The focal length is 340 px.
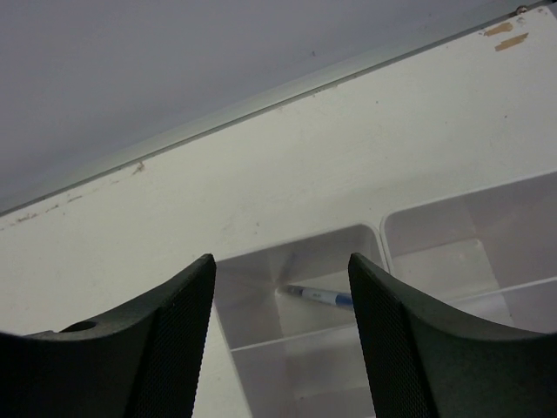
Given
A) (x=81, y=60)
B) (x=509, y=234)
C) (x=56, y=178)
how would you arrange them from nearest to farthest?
(x=509, y=234) → (x=81, y=60) → (x=56, y=178)

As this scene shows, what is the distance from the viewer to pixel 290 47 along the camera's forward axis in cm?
34.5

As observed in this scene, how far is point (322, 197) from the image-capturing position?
323mm

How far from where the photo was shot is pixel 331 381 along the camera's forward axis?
27.0 centimetres

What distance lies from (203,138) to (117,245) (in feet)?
0.479

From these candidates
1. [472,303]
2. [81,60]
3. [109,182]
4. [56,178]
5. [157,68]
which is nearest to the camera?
[472,303]

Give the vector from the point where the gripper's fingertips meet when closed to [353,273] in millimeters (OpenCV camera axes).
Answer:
(30, 7, -4)

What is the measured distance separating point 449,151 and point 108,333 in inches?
12.31

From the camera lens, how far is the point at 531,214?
7.20 inches

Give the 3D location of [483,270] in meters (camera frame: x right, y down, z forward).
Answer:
(0.158, 0.045, 0.272)

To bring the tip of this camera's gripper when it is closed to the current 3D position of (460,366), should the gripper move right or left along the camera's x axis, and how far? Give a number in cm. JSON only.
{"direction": "right", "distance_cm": 3.1}

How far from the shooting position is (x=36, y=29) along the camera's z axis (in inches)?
10.16

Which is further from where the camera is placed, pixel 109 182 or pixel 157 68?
pixel 109 182

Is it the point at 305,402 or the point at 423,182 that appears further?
the point at 423,182

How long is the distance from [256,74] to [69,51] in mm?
171

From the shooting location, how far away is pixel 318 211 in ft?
1.050

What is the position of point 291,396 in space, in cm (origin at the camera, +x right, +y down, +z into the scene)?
(0.4, 14.3, 26.7)

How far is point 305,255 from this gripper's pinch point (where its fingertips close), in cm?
6.0

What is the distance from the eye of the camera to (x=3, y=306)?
1.211 feet

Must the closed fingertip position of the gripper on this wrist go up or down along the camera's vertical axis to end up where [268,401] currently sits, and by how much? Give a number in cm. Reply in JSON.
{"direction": "down", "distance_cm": 10.3}

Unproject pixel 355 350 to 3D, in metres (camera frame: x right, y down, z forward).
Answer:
(0.055, 0.107, 0.269)

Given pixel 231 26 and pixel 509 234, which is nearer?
pixel 509 234

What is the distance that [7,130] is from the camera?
1.109 feet

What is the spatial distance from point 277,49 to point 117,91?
164 mm

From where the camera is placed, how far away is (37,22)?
25.4 cm

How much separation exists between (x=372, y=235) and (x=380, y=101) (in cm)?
21.1

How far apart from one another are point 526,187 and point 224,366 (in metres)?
0.263
